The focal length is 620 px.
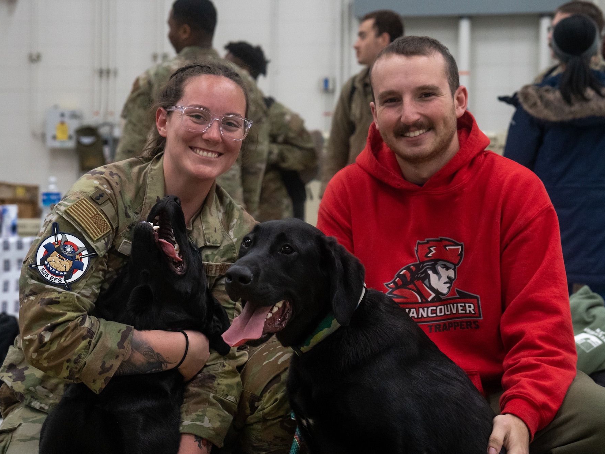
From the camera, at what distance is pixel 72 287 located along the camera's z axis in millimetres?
1638

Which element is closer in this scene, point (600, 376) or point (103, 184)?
point (103, 184)

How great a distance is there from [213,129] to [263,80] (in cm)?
657

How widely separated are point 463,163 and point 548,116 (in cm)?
161

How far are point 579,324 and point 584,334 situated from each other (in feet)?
0.27

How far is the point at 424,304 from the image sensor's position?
182 centimetres

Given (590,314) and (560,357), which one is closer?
(560,357)

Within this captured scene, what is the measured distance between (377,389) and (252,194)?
239 cm

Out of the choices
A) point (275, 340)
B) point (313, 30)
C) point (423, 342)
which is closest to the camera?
point (423, 342)

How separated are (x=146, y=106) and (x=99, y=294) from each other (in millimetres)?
1849

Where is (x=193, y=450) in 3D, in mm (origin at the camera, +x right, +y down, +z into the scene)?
(-300, 612, 1696)

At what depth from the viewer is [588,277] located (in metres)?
3.24

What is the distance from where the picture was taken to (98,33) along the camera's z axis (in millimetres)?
8261

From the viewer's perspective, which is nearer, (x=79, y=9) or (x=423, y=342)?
(x=423, y=342)

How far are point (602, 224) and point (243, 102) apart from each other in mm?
2221

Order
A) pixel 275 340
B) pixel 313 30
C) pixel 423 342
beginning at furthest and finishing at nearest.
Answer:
pixel 313 30
pixel 275 340
pixel 423 342

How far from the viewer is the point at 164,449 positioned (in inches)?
63.7

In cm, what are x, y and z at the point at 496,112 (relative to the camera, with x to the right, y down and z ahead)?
(251, -148, 797)

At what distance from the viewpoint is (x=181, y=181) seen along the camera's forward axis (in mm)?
1905

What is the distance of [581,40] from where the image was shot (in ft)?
10.2

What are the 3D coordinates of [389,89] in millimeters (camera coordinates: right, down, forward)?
(259, -408, 1831)

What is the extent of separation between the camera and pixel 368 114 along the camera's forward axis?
3.89 m

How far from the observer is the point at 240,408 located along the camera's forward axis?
6.55 feet
